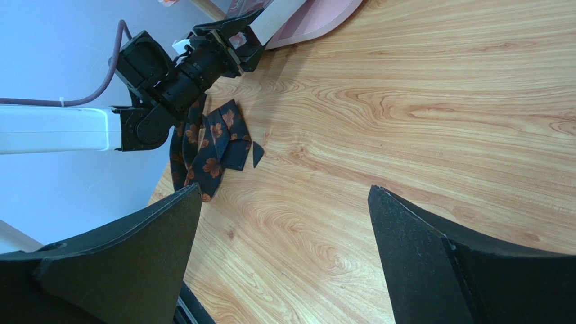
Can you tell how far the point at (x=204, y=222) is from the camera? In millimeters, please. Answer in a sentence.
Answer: The estimated depth of the point at (x=204, y=222) from the camera is 524 millimeters.
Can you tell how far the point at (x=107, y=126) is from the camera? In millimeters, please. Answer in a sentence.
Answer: The estimated depth of the point at (x=107, y=126) from the camera is 374 millimeters.
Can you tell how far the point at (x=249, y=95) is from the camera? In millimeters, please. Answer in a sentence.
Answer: The estimated depth of the point at (x=249, y=95) from the camera is 586 millimeters.
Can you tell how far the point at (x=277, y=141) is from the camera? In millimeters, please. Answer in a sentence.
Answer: The estimated depth of the point at (x=277, y=141) from the camera is 476 millimeters.
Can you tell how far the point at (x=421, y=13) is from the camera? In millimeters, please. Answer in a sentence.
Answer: The estimated depth of the point at (x=421, y=13) from the camera is 380 millimeters.
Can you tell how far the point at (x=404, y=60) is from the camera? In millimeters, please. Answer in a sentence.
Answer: The estimated depth of the point at (x=404, y=60) from the camera is 371 millimeters.
